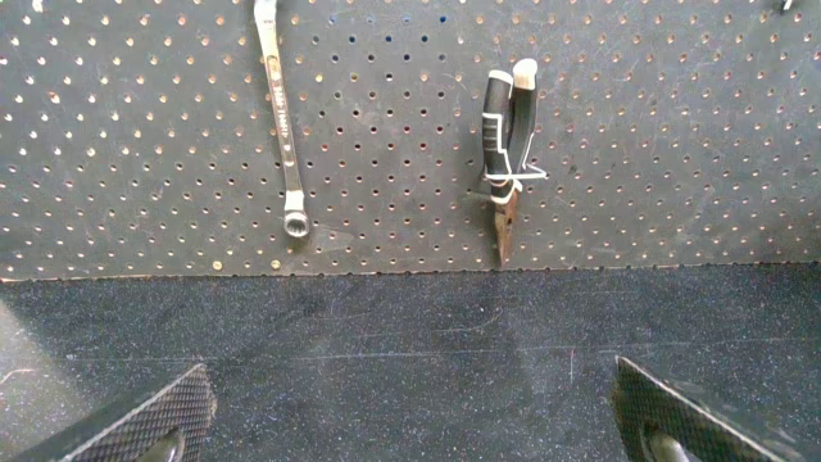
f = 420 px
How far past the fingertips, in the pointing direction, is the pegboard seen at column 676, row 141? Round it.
28 centimeters
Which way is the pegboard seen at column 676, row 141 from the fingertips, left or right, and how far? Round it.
21 centimeters right
